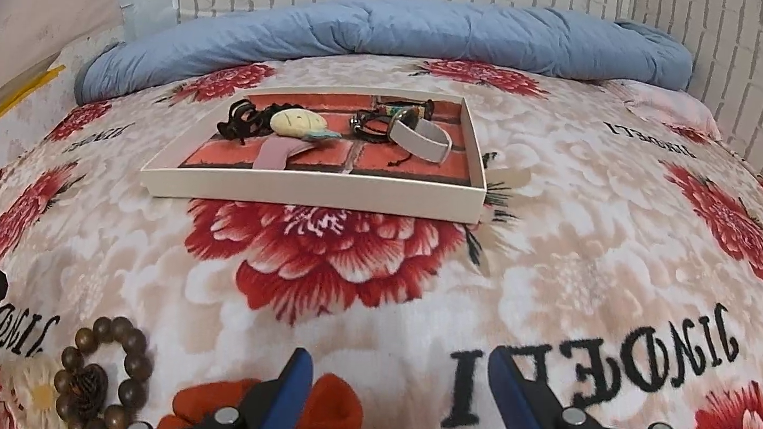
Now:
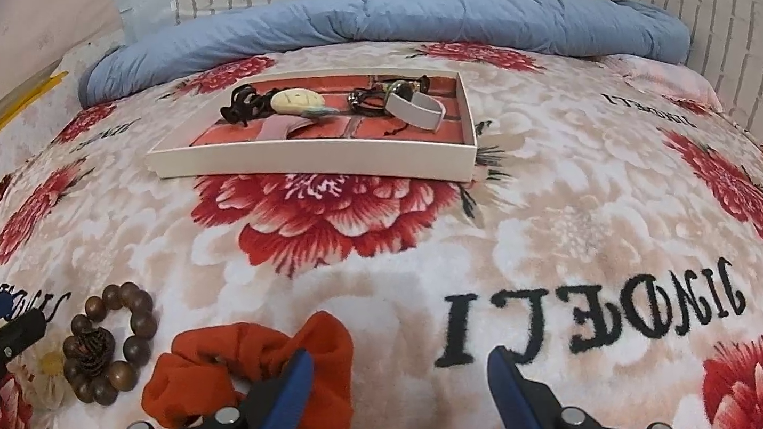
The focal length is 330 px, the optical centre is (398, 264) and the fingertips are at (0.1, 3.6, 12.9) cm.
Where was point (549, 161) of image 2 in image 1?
[556, 201]
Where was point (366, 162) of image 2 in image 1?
[370, 200]
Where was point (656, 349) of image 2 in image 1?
[652, 403]
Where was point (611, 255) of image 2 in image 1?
[614, 307]
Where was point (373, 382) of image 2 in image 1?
out of view
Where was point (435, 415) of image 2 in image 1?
out of view
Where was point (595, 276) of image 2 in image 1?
[598, 329]
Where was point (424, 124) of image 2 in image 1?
[429, 156]
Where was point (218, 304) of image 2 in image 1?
[217, 351]
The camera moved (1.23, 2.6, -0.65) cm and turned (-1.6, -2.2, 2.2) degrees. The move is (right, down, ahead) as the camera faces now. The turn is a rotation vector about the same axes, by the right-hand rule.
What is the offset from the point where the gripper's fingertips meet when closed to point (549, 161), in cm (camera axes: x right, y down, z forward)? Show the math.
In image 1: (556, 201)
Lens distortion: too large to triangulate
Depth by eye: about 28.9 cm
Right of the camera: about 14.9 cm
Down from the camera: about -10.1 cm
From the fingertips = (right, down, depth) - fingertips = (14.9, -10.1, 28.9) - (0.1, 3.6, 12.9) = (14.8, -13.7, 16.0) cm
If I closed now, would that point be between the fingertips? no
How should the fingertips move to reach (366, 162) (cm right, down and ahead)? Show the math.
In image 1: (370, 200)
Lens distortion: too large to triangulate
Depth by eye: about 25.8 cm
Right of the camera: about -2.6 cm
Down from the camera: about -8.2 cm
From the fingertips = (right, down, depth) - fingertips = (-2.6, -8.2, 25.8) - (0.1, 3.6, 12.9) = (-2.7, -11.8, 12.9) cm
If I closed now, would that point be between the fingertips? no
